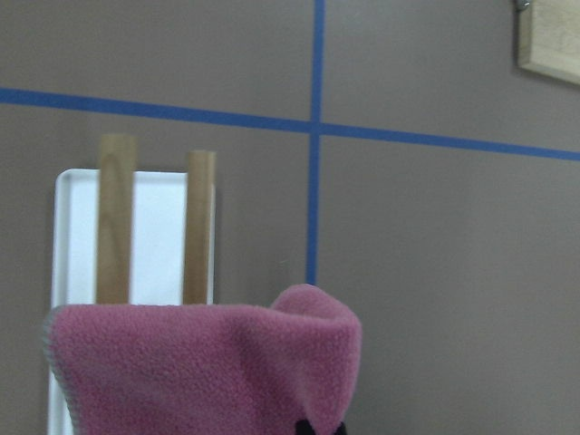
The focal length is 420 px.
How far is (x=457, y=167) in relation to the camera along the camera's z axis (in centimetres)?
42.1

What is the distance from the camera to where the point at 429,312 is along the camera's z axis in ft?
1.338

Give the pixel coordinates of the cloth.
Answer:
[198, 372]

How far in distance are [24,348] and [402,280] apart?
30.7 centimetres

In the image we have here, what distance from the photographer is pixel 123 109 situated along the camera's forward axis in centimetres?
30.5

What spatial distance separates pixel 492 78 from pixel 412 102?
0.355ft

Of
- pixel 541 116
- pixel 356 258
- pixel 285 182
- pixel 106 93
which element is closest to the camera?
pixel 106 93

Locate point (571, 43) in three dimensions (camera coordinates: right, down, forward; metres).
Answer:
(0.311, -0.195, 0.464)

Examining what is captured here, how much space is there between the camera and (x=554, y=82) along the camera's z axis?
474mm

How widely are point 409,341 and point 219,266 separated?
0.647ft

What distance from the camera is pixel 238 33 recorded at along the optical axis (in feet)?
1.105

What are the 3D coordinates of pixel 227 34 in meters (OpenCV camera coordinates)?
(-0.050, -0.146, 0.333)

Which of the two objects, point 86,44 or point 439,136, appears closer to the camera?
point 86,44

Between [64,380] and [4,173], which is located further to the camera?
[4,173]

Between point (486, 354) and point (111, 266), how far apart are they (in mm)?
398

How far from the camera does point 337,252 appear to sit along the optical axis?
0.370m

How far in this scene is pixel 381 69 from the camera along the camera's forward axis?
1.272 feet

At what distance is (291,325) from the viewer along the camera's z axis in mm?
150
